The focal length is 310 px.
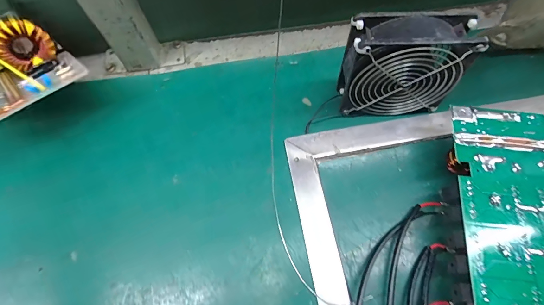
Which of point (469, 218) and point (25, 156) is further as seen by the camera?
point (25, 156)

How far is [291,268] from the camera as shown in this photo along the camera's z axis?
30.5 cm

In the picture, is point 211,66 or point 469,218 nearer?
point 469,218

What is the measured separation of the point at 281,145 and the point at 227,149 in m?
0.063

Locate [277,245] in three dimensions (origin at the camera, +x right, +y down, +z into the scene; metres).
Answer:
(0.006, 0.094, 0.315)

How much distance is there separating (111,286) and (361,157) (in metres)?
0.287

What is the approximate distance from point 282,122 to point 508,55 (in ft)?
1.133

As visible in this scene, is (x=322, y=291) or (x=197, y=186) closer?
(x=322, y=291)

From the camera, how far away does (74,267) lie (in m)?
0.320

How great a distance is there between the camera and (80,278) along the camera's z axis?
315 mm

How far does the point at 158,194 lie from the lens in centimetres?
35.0

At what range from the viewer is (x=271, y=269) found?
0.307m

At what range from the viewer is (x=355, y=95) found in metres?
0.332

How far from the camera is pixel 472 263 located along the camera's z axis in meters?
0.251

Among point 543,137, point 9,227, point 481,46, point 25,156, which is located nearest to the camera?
point 481,46

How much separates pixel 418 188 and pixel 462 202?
0.068 metres

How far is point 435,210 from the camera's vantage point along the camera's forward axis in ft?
1.068

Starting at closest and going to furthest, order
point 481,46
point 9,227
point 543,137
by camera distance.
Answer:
1. point 481,46
2. point 543,137
3. point 9,227

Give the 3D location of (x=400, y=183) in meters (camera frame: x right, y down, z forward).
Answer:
(0.148, 0.035, 0.345)

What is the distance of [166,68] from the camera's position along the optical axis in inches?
16.36

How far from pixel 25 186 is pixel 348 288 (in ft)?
1.201

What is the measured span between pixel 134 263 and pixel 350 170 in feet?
0.800

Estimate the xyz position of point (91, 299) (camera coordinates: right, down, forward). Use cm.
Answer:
(-16.8, 13.8, 30.5)
